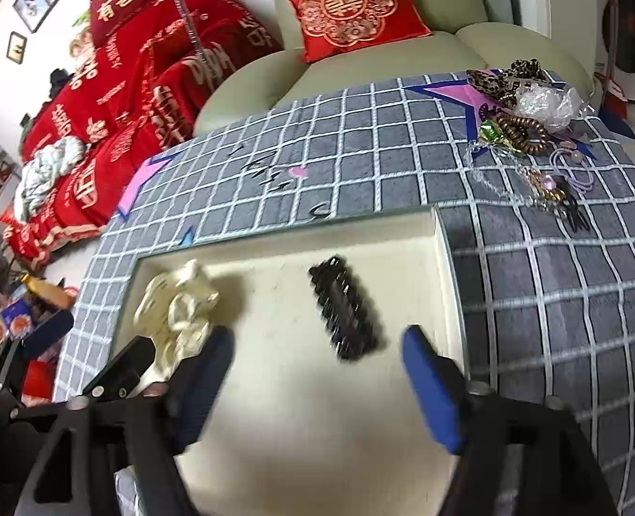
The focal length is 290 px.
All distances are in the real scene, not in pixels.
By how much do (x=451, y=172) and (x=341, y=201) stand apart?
0.104 m

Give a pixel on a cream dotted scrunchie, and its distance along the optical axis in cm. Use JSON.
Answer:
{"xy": [181, 307], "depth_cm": 20.9}

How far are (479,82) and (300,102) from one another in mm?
254

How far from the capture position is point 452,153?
0.244 m

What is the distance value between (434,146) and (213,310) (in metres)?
0.258

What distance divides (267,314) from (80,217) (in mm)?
1652

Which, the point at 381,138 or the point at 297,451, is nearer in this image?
the point at 297,451

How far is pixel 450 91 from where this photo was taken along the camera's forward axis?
0.296 metres

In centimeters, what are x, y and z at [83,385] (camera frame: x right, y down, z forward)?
(-29.7, 16.2, 25.6)

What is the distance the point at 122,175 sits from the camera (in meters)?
1.010

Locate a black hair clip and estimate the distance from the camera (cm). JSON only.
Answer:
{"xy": [345, 314], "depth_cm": 19.2}

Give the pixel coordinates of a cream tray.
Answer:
(443, 274)

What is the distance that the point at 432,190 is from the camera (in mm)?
231

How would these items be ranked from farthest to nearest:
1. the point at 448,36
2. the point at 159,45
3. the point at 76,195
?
the point at 76,195, the point at 159,45, the point at 448,36

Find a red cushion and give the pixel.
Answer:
(352, 3)

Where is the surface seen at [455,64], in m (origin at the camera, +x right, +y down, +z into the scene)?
(0.306, -0.428, 0.490)

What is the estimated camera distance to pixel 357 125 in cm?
31.2

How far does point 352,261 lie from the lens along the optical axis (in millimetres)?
220

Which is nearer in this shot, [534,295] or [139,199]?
[534,295]

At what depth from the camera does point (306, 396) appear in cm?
17.7

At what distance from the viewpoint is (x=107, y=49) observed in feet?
3.347
